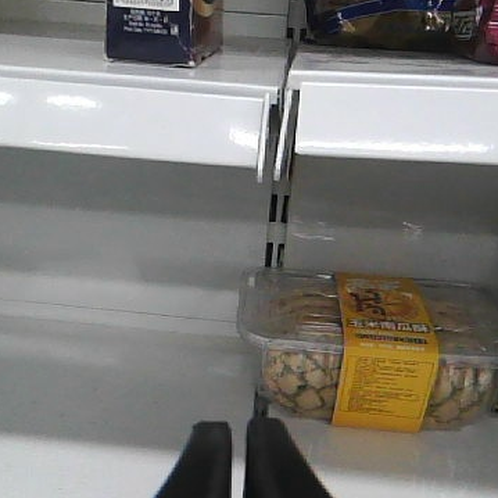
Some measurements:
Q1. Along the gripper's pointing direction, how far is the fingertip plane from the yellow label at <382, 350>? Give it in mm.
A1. roughly 375 mm

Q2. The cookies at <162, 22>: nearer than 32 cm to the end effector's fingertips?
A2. yes

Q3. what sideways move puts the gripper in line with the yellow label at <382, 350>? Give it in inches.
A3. 5 in to the right

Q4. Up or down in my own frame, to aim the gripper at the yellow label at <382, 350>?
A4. down

